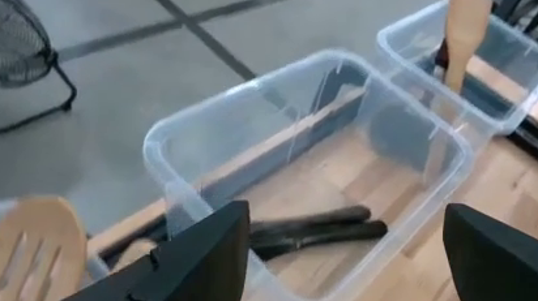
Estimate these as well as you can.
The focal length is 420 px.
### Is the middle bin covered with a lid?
No, the middle bin is open at the top.

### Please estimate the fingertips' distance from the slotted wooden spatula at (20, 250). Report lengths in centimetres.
Roughly 21.2 centimetres

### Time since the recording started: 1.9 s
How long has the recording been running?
The recording has been running for 1.9 seconds.

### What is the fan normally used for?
It is normally used to move air and keep people or a space cool.

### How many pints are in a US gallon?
There are 8 pints in a US gallon.

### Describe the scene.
Clear plastic bins sit on a wooden surface, and one of them holds objects with black handles. Wooden utensils are visible at the left and upper right, and dark gripper fingers reach in from the bottom. A fan stands on the grey floor in the background.

